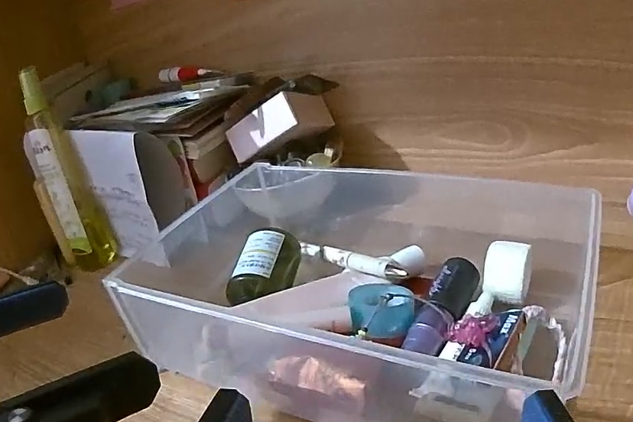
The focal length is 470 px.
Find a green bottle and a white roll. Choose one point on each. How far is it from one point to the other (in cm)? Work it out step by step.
Green bottle: pixel (263, 263), depth ≈ 29.5 cm
White roll: pixel (508, 271), depth ≈ 27.8 cm
Gap across the image ≈ 15.2 cm
Depth gap = 29.5 − 27.8 = 1.7 cm
Total distance = √(gap across the image² + depth gap²) = √(15.2² + 1.7²) = 15.3 cm
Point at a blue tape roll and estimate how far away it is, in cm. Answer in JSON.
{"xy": [381, 309], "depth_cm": 26.4}
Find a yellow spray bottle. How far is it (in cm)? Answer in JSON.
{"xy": [64, 186], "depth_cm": 37.2}
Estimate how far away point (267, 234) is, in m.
0.313
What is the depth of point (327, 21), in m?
0.382
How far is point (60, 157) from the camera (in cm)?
35.9
